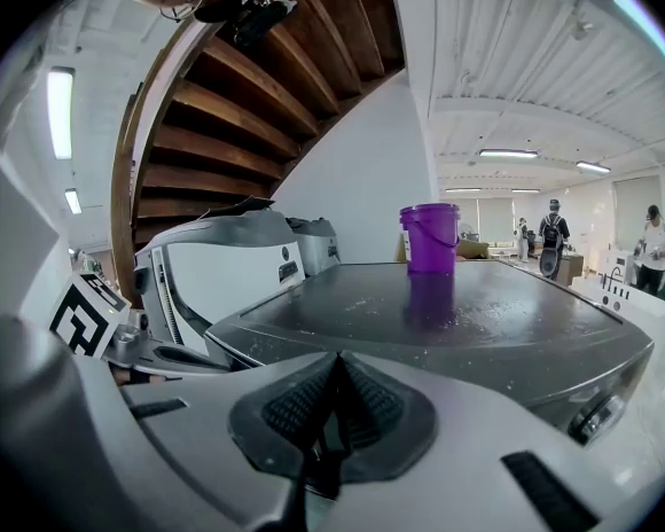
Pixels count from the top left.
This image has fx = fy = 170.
Report the depth value at the spot at pixel (275, 167). Give it in inches. Return JSON. Answer: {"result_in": 59.7}
Give the depth of the purple cup seen at (430, 239) relative to the camera. Give it in inches. Return JSON. Answer: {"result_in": 15.2}
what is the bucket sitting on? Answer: a dark, shiny flat surface
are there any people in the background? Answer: yes, there are a few people in the background.
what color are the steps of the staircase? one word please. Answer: brown
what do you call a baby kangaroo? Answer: a joey
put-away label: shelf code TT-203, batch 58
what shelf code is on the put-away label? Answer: TT-203
